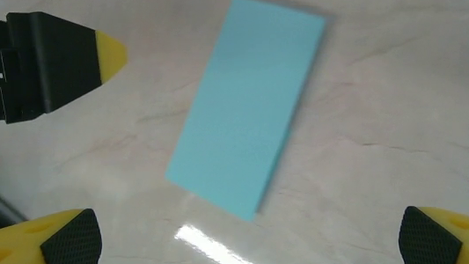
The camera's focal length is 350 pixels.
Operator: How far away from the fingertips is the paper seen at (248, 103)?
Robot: Around 9.4 inches to the paper seen at (248, 103).
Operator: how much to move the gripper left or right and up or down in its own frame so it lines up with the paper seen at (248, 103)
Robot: Move the gripper 0.1 inches right and 3.2 inches down.
